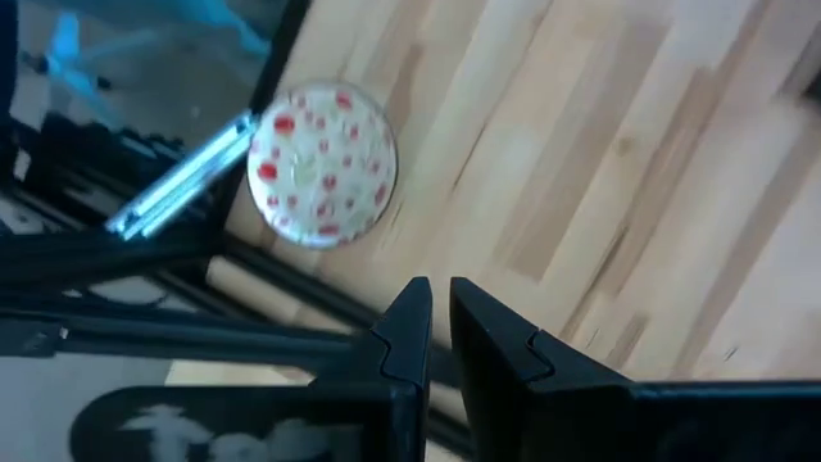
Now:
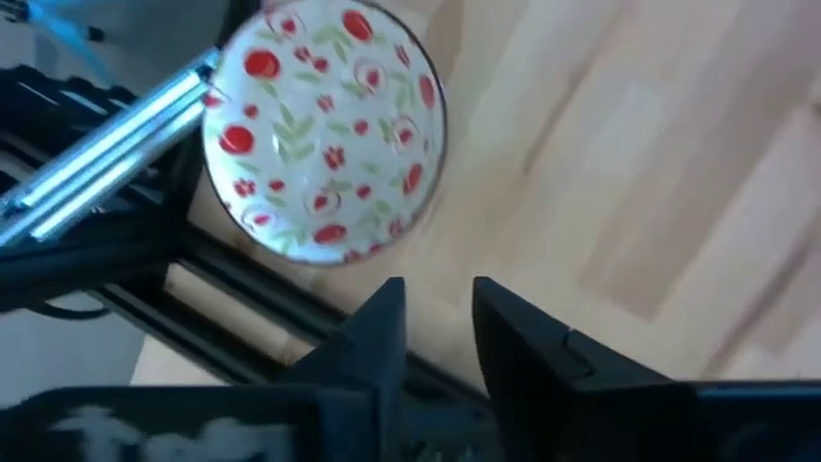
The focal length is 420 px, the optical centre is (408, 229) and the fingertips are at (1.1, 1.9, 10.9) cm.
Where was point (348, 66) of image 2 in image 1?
[338, 125]
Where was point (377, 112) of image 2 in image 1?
[357, 152]
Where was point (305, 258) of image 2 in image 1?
[313, 244]
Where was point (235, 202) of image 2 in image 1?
[267, 210]
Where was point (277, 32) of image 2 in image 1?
[295, 105]
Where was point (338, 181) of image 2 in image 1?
[332, 197]
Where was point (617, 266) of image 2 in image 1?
[515, 247]
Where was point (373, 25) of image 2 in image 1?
[355, 101]
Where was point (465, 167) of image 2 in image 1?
[415, 187]
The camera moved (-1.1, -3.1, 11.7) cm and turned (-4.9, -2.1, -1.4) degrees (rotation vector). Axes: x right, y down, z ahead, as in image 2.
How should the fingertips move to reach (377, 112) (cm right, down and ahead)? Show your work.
Match in image 1: (357, 152)
Lens distortion: small
With the camera's turn undone = (357, 152) rotated by (4.9, 2.1, 1.4) degrees = (374, 113)
Shift in x = 374 - 377 = -3 px, too small to triangulate
Depth: about 22.0 cm
Right of the camera = (x - centre x) * depth / focal length = (377 - 408) * 22.0 / 420 = -1.6 cm
Down from the camera = (y - centre y) * depth / focal length = (112 - 229) * 22.0 / 420 = -6.1 cm
Offset = (right, down, depth) - fingertips = (-1.6, -6.1, 22.0) - (1.1, 1.9, 10.9) = (-2.7, -8.0, 11.1) cm
Would the fingertips close on that exact spot? no
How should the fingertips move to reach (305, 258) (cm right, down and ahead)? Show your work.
Match in image 1: (313, 244)
Lens distortion: small
With the camera's turn undone = (313, 244) rotated by (4.9, 2.1, 1.4) degrees = (329, 206)
Shift in y = 206 - 258 = -52 px
Pixels from centre = 206 - 229 = -23 px
Depth = (focal length * move down - pixels from centre * move ahead) / shift = (420 * (-3.1) - (-23) * 11.7) / (-52) = (-1302 - (-269.1)) / (-52) = -1032.9 / (-52) = 19.9 cm
Right of the camera = (x - centre x) * depth / focal length = (305 - 408) * 19.9 / 420 = -4.9 cm
Down from the camera = (y - centre y) * depth / focal length = (258 - 229) * 19.9 / 420 = 1.4 cm
Offset = (right, down, depth) - fingertips = (-4.9, 1.4, 19.9) - (1.1, 1.9, 10.9) = (-6.0, -0.5, 9.0) cm
Would the fingertips close on that exact spot? no
